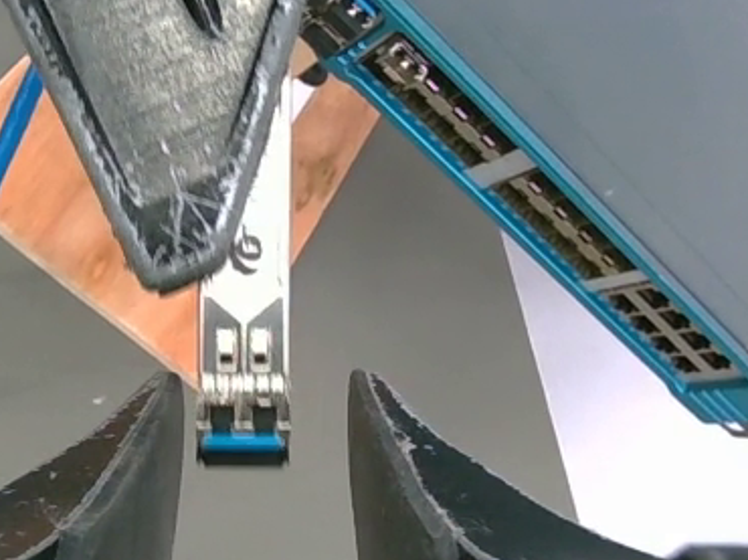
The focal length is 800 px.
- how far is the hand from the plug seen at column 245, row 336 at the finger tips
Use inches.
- ~1.4 in.
